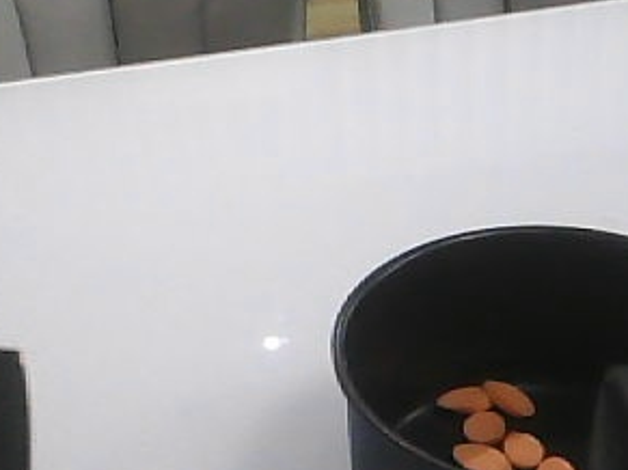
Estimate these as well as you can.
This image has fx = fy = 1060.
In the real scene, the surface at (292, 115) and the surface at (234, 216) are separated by 15.8 cm, point to point.
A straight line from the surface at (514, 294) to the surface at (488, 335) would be 2.5 cm long.
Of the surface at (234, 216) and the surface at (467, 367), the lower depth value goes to the surface at (467, 367).
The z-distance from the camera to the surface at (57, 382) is 54.2 cm.
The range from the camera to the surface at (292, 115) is 81.2 cm.
